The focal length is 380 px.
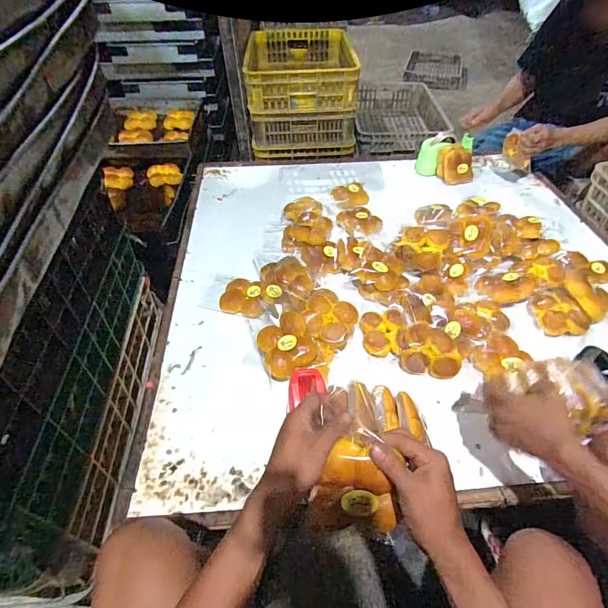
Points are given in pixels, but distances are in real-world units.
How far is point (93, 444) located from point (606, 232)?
1402 millimetres

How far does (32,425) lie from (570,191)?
172.7cm

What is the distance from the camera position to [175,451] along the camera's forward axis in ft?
2.35

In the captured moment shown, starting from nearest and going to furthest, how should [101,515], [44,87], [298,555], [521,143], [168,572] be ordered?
[168,572]
[44,87]
[101,515]
[298,555]
[521,143]

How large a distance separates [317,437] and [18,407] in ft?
1.13

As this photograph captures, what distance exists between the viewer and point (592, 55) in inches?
50.52

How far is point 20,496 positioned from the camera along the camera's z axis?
1.463 ft

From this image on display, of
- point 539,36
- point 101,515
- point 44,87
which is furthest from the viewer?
point 539,36

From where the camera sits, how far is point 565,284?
0.93 meters

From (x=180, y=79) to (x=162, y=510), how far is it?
1645 mm

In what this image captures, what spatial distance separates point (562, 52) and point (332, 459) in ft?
5.37

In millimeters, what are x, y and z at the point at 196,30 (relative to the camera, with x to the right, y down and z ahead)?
(-421, -1071, 1495)

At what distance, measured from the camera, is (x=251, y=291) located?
3.069 ft

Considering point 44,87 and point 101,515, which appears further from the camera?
point 101,515

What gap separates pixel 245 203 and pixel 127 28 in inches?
33.92

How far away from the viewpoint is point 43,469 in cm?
47.4

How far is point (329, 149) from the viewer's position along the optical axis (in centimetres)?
154.6

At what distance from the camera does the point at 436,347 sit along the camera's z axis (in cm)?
78.1

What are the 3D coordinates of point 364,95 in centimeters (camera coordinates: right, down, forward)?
(34.7, -118.5, 217.2)

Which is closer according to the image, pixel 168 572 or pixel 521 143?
pixel 168 572

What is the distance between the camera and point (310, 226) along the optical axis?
107.6 cm

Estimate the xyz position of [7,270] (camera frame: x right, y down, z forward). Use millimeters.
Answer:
(-280, -32, 360)
